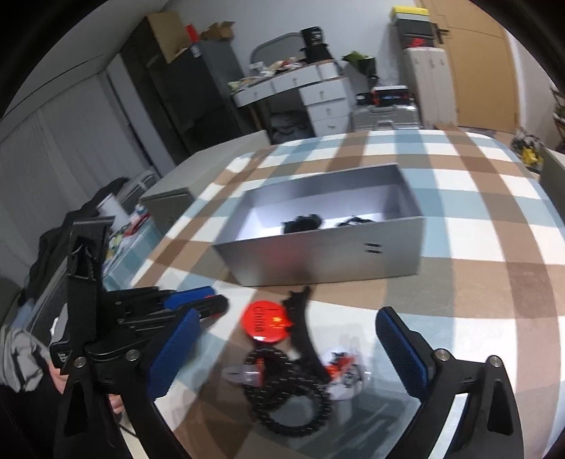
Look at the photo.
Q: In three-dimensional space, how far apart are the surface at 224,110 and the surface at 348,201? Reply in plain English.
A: Close to 200.5 centimetres.
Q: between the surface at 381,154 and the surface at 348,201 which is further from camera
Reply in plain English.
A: The surface at 381,154 is more distant.
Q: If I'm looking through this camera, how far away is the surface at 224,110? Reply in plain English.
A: Maybe 169.1 centimetres.
